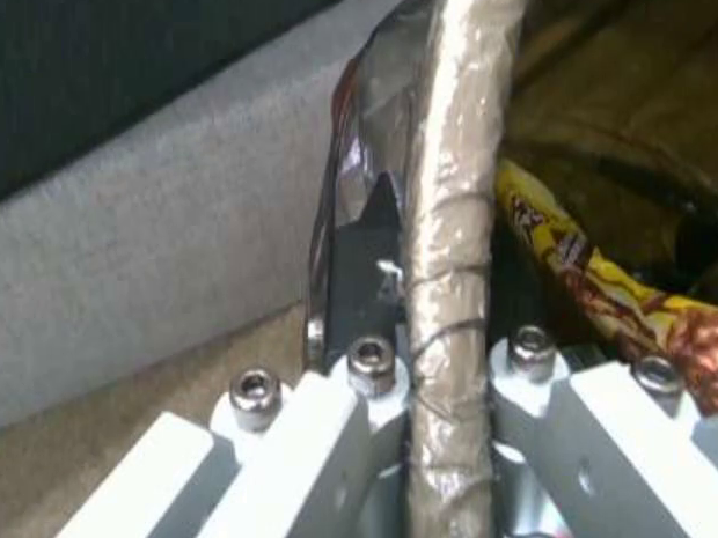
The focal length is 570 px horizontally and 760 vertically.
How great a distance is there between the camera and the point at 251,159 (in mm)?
362

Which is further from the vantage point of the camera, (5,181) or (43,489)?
(43,489)

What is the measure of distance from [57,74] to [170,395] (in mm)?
227

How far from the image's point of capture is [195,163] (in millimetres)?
344

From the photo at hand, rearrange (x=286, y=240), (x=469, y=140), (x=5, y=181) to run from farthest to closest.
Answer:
1. (x=286, y=240)
2. (x=5, y=181)
3. (x=469, y=140)

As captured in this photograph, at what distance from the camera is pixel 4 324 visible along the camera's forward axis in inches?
14.07

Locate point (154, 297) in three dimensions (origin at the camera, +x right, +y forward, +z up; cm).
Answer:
(-14.8, 40.2, -1.5)

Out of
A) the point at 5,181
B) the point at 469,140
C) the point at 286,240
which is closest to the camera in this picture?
the point at 469,140

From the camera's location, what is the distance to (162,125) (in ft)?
1.064

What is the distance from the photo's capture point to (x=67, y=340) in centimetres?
39.2

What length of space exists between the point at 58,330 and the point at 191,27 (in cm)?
19.2

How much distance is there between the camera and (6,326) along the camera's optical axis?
1.181 feet

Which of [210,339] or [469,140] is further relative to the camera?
[210,339]

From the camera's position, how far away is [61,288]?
0.360m

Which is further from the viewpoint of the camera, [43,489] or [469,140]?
[43,489]

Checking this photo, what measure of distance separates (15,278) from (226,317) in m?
0.157

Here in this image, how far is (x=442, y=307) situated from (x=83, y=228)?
300 millimetres

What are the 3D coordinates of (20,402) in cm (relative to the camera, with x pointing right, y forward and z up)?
(-25.4, 41.6, -7.5)

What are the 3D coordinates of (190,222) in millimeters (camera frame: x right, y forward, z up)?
(-113, 372, 23)

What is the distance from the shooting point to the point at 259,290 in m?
0.449

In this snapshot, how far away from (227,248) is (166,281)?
4.6 centimetres

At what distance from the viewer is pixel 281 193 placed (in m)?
0.394

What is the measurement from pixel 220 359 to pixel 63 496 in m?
0.135
